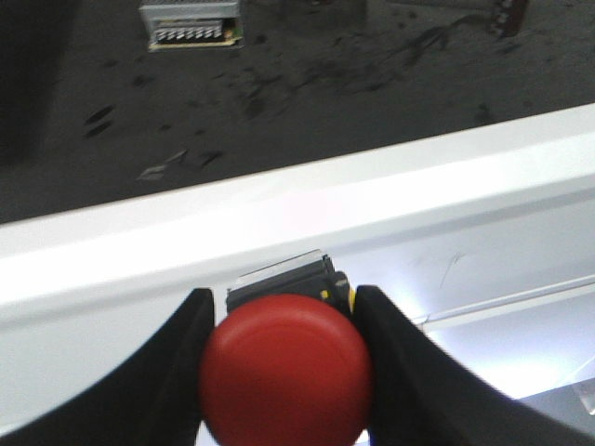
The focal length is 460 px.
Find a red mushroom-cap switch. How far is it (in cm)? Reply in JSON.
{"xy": [285, 371], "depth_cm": 9.3}
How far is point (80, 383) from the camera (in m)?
0.40
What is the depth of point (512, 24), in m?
0.45
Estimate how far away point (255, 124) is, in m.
0.40
